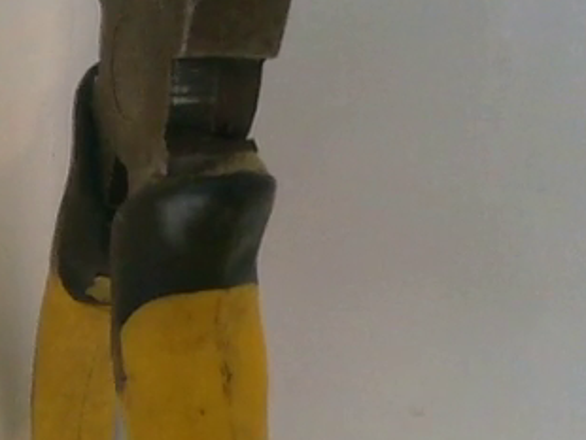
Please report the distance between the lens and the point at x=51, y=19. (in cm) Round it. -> 12 cm
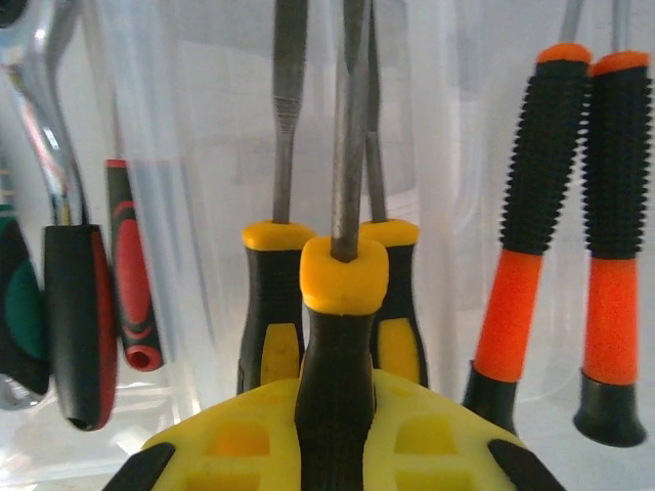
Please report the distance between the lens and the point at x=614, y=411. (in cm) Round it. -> 10 cm
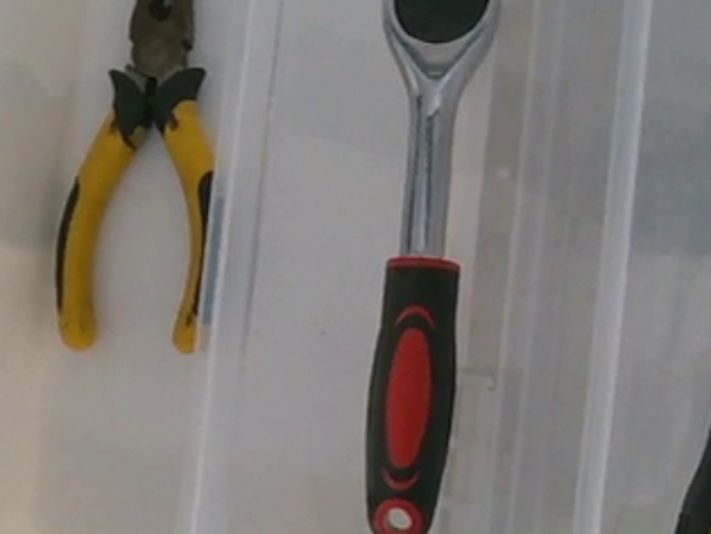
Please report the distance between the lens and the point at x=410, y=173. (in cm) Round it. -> 22 cm
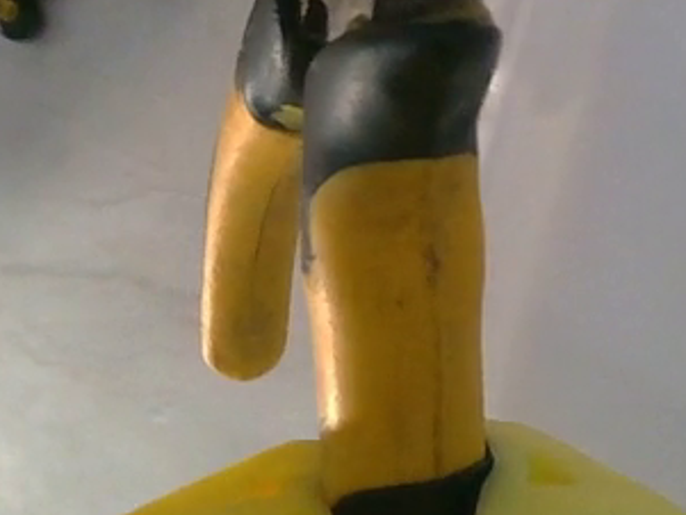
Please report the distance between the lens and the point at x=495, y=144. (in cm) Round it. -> 28 cm
